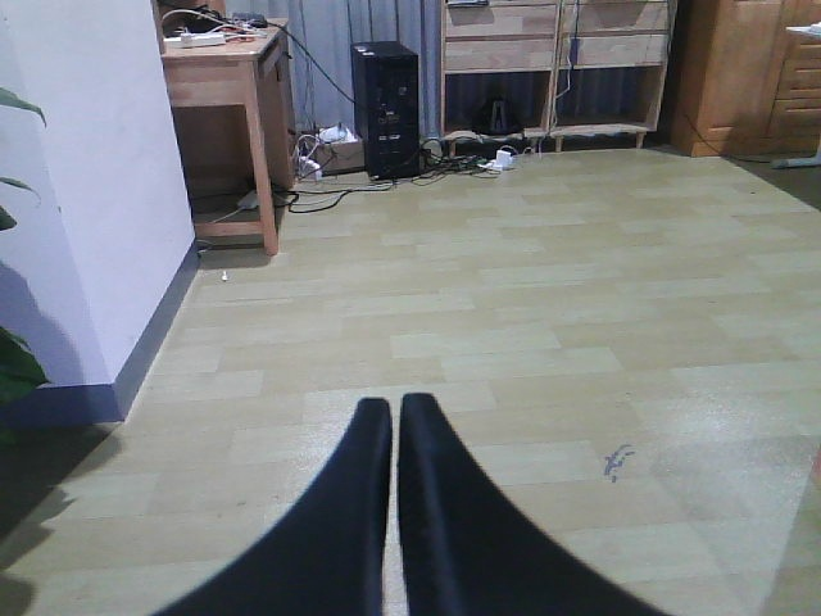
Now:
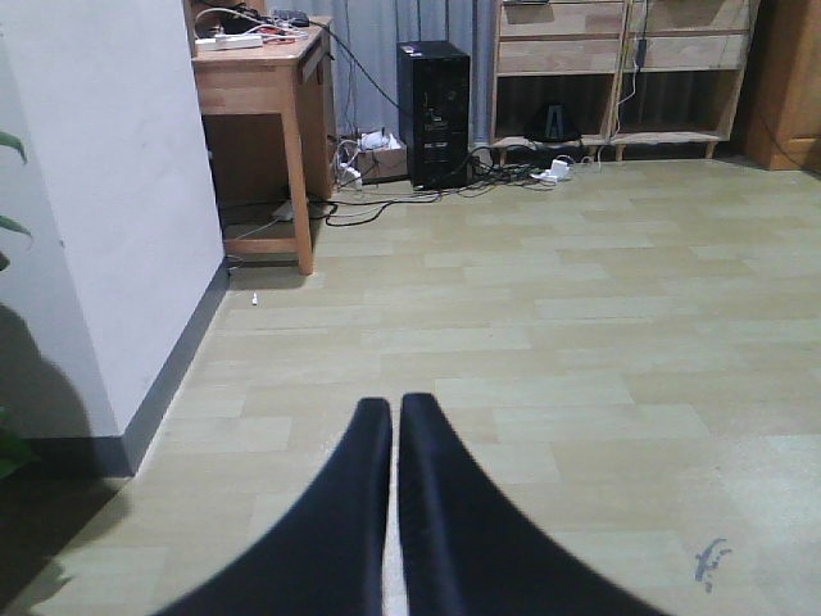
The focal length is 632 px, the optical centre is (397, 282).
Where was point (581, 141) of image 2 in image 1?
[524, 134]
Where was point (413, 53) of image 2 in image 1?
[365, 52]
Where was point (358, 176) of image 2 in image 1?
[318, 168]
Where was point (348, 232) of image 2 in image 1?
[310, 218]
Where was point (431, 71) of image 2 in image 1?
[382, 68]
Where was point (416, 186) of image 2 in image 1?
[372, 176]
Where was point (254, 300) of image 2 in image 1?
[224, 277]
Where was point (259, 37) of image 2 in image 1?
[222, 36]
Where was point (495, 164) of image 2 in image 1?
[445, 156]
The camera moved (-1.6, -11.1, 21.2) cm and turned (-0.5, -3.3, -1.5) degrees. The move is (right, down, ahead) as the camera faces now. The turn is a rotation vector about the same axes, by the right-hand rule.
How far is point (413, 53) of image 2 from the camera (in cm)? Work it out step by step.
Match in image 1: (365, 52)
Lens distortion: small
Corrected for the turn = (365, 52) rotated by (0.5, 3.3, 1.5) degrees = (407, 46)
Disparity in y = 46 - 53 = -7 px, too small to triangulate
Estimated depth: about 279.1 cm
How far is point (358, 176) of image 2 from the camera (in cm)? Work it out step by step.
Match in image 1: (318, 168)
Lens distortion: small
Corrected for the turn = (318, 168) rotated by (0.5, 3.3, 1.5) degrees = (358, 161)
Disparity in y = 161 - 176 = -15 px
Pixels from centre = 161 - 282 = -121 px
Depth = (focal length * move down - pixels from centre * move ahead) / disparity = (632 * (-11.1) - (-121) * 21.2) / (-15) = (-7015.2 - (-2565.2)) / (-15) = -4450 / (-15) = 296.7 cm
